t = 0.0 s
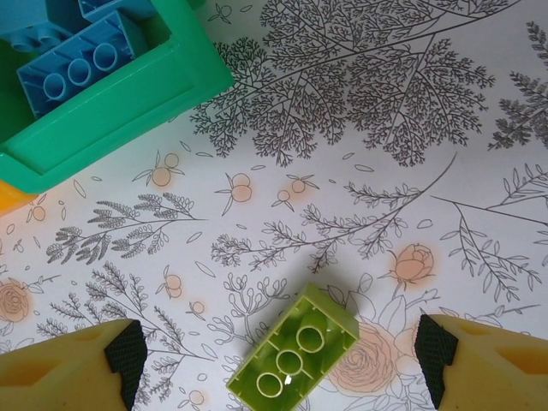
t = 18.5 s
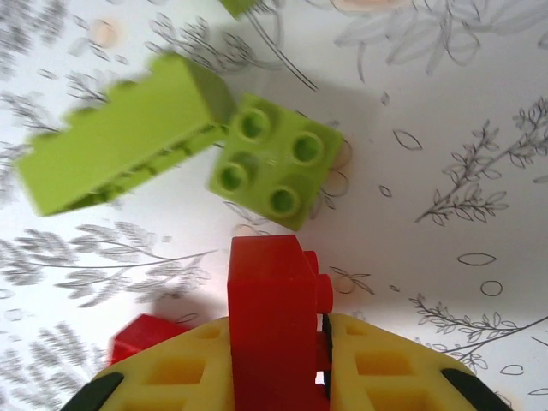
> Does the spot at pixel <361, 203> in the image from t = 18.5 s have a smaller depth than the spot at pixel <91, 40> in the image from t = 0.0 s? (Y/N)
Y
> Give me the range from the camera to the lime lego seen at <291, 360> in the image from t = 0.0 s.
159 millimetres
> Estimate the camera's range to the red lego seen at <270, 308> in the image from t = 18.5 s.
73 millimetres
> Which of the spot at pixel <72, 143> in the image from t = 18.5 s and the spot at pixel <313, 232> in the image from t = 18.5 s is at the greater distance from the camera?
the spot at pixel <313, 232> in the image from t = 18.5 s
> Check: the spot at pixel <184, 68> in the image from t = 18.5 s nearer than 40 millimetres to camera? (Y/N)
N
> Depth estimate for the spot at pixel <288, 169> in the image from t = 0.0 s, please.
171 millimetres
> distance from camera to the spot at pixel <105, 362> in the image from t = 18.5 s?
146 millimetres
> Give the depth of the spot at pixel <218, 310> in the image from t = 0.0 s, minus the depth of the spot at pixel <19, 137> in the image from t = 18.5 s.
51 millimetres
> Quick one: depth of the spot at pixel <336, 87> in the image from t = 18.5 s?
109 millimetres
